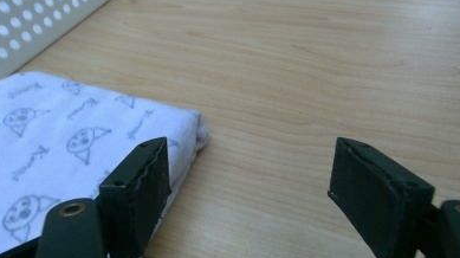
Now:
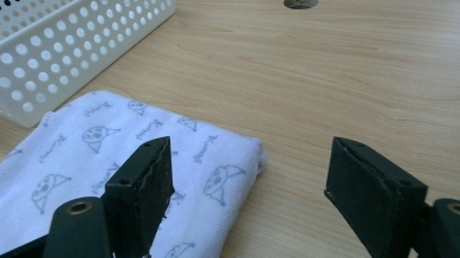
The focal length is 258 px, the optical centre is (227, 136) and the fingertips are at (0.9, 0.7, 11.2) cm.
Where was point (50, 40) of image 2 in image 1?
out of view
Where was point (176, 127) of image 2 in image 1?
[113, 104]
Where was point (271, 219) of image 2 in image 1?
[213, 194]
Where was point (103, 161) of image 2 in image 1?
[27, 145]
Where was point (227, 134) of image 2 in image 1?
[164, 107]
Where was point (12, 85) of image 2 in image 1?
out of view
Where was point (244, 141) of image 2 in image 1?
[180, 113]
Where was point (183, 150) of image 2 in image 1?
[118, 128]
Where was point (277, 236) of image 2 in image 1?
[218, 210]
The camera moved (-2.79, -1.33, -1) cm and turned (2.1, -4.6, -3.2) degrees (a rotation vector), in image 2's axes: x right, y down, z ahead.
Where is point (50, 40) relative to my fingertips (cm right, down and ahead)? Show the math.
Match in image 1: out of view, so can't triangulate
Estimated depth ≈ 24.9 cm
Right of the camera ≈ -17.3 cm
Down from the camera ≈ -9.4 cm
From the fingertips = (right, down, depth) − fingertips = (-17.3, -9.4, 24.9) − (0.9, 0.7, 11.2) = (-18.2, -10.1, 13.7) cm
Between the fingers? no
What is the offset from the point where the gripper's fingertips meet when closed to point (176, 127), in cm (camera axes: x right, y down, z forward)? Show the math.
Match in image 1: (113, 104)
Lens distortion: small
Without the rotation = (113, 104) rotated by (-2.1, 4.6, 3.2) degrees = (139, 109)
Shift in x = 139 − 176 = -37 px
Pixels from centre = 139 − 227 = -88 px
Depth = (focal length × move right − pixels from centre × move ahead) ÷ shift = (258 × (-2.79) − (-88) × (-1)) ÷ (-37) = (-719.82 − 88) ÷ (-37) = -807.82 ÷ (-37) = 21.8 cm
Right of the camera = (x − centre x) × depth ÷ focal length = (176 − 227) × 21.8 ÷ 258 = -4.3 cm
Down from the camera = (y − centre y) × depth ÷ focal length = (127 − 136) × 21.8 ÷ 258 = -0.8 cm
From the fingertips = (right, down, depth) − fingertips = (-4.3, -0.8, 21.8) − (0.9, 0.7, 11.2) = (-5.2, -1.5, 10.6) cm
Between the fingers? no
